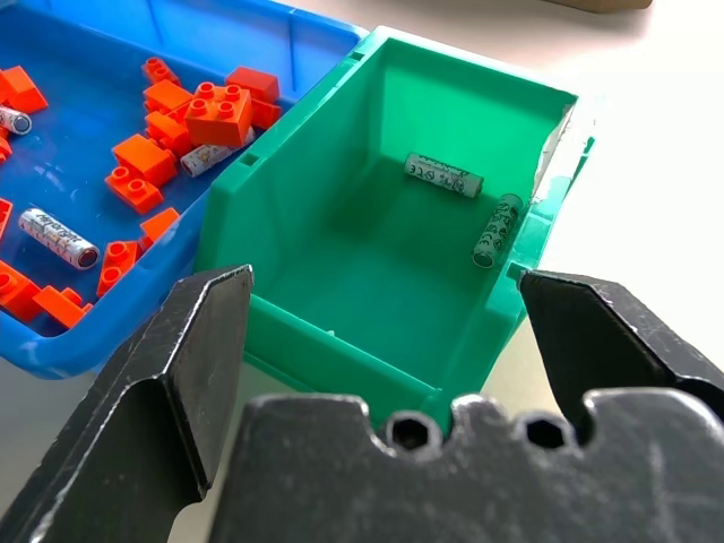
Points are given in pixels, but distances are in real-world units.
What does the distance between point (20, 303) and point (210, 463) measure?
0.592 ft

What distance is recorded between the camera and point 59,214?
0.798 ft

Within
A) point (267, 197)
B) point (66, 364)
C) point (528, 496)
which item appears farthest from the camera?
point (267, 197)

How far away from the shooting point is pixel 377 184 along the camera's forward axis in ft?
0.894

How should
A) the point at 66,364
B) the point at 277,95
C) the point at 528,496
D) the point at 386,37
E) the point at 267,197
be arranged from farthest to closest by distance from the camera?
1. the point at 277,95
2. the point at 386,37
3. the point at 267,197
4. the point at 66,364
5. the point at 528,496

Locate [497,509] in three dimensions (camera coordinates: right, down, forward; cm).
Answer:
(1.4, 2.3, 4.3)

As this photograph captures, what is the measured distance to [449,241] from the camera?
9.81 inches

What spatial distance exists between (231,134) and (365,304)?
128 millimetres

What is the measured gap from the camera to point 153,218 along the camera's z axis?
22.8cm

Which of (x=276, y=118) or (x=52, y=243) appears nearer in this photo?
(x=52, y=243)

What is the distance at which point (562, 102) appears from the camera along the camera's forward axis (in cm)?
21.3

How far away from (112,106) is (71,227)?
0.334 ft

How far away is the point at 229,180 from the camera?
167 millimetres

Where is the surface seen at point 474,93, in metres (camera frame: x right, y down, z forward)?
(0.061, -0.092, 0.230)

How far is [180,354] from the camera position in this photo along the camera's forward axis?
61 mm

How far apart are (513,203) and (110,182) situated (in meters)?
0.226

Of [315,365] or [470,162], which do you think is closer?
[315,365]

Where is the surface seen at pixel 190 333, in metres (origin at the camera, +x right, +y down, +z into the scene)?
(-0.024, 0.009, 0.064)

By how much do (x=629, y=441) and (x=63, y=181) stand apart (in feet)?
0.979

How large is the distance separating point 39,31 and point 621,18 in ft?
1.615

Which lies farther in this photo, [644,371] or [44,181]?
[44,181]

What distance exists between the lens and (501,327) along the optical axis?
0.468 feet

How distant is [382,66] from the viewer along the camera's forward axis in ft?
0.787
